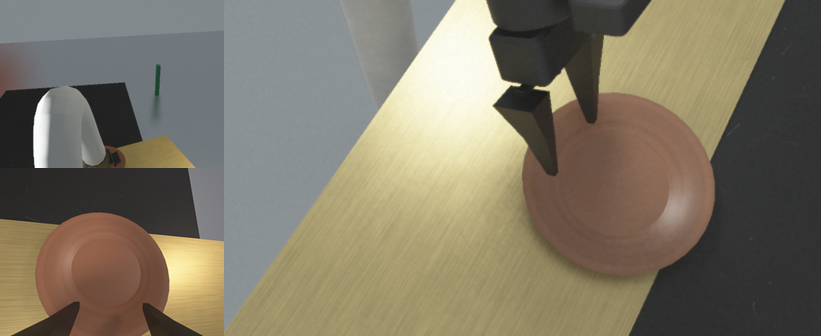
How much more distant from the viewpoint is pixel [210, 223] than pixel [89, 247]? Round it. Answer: 1.18 m
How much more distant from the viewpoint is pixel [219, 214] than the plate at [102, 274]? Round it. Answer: 1.31 m
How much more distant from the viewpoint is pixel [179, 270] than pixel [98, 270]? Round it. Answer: 0.04 m
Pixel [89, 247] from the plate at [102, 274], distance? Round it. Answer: 0.04 m
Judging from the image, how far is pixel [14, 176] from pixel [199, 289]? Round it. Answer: 0.35 m
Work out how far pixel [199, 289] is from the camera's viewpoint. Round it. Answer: 0.21 m
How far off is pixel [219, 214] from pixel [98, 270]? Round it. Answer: 1.85 m
